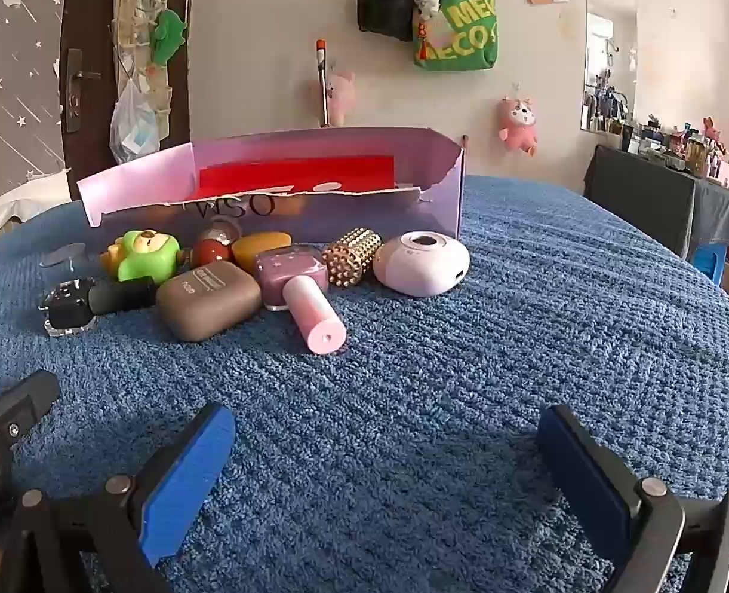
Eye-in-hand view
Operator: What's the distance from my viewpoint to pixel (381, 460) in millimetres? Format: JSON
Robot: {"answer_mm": 100}
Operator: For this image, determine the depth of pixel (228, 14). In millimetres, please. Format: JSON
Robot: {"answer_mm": 1121}
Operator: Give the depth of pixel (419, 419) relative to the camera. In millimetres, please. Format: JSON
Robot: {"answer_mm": 113}
